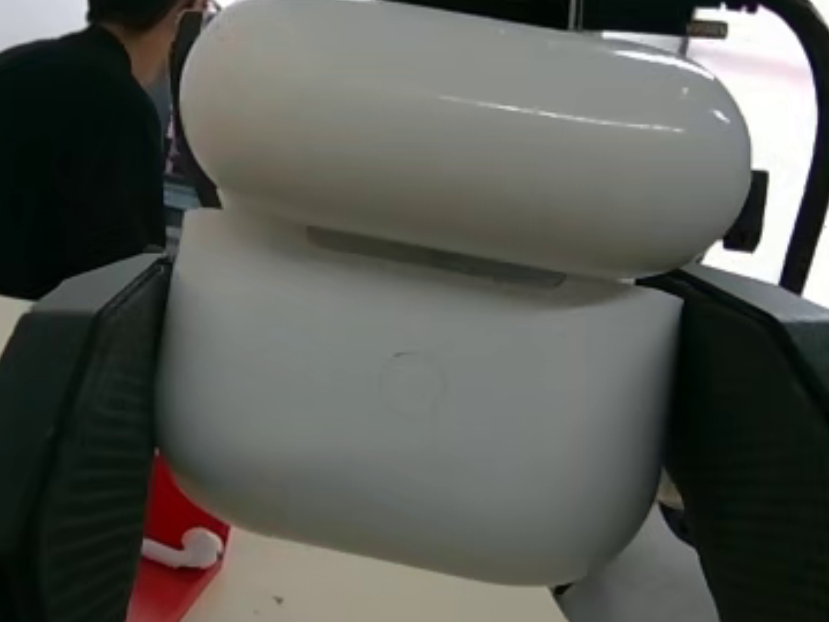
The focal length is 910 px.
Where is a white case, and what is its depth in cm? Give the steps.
Pixel: (450, 282)
Edge pixels: (395, 562), (485, 17)
Size in pixels = sqrt((485 - 395)**2 + (562 - 17)**2) = 552 px
True size ~ 5.1 cm
Depth = focal length * true size / size in pixels = 910 * 5.1 / 552 = 8.4 cm
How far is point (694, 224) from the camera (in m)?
0.079
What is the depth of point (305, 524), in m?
0.085
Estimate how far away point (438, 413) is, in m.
0.083
